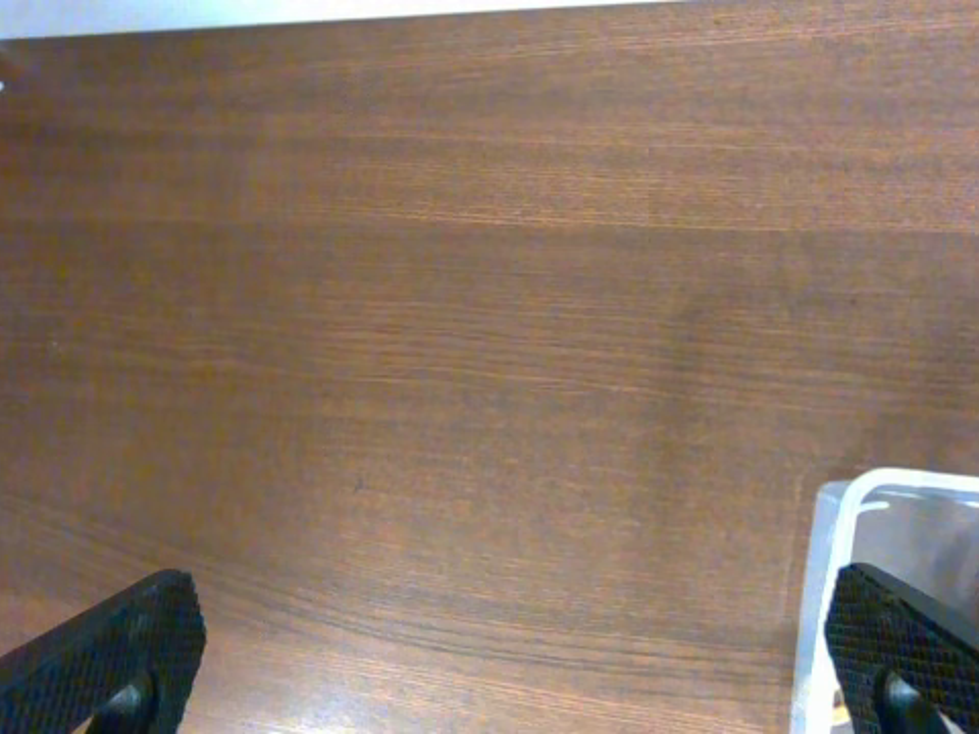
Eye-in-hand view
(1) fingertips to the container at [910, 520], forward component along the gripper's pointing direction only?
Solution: 21.5 cm.
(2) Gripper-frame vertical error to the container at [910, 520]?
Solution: Down 16.0 cm.
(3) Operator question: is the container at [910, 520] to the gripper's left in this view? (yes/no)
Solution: No.
